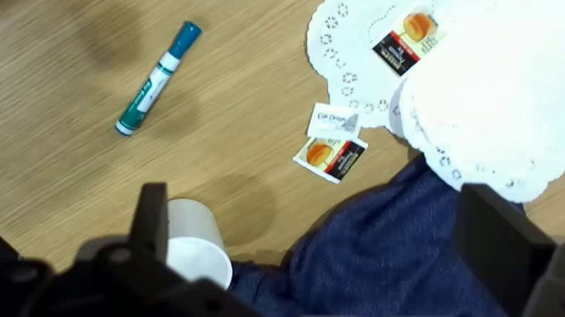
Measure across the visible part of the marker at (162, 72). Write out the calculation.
Real span ≈ 12.9 cm
Opposite edges: (121, 133), (195, 24)
Span in the image = √((195 - 121)² + (133 - 24)²) = 132 px
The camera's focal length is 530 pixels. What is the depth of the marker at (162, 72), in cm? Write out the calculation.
Depth = focal length · real span / span in the image = 530 · 12.9 / 132 = 51.8 cm
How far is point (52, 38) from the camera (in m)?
0.50
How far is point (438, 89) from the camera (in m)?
0.55
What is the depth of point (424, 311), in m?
0.61
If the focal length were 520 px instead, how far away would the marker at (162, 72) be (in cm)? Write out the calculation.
Depth = focal length · real span / span in the image = 520 · 12.9 / 132 = 50.8 cm
